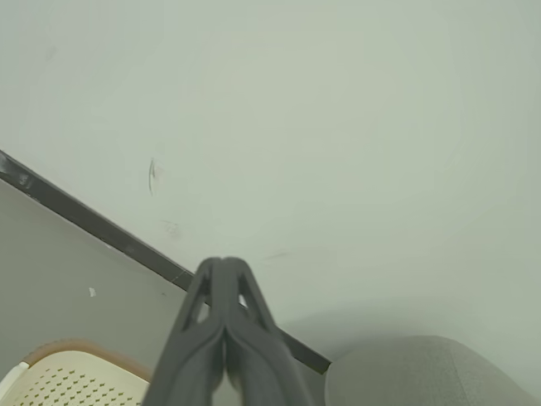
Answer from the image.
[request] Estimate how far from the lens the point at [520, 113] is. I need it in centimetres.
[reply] Somewhere near 53.5 cm.
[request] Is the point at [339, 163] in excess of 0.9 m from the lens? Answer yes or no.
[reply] No
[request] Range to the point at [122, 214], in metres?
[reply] Around 0.656 m.
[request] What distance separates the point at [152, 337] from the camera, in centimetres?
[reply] 63.4 cm.
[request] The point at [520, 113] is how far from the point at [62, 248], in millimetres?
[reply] About 673 mm.
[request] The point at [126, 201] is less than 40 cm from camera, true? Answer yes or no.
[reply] No
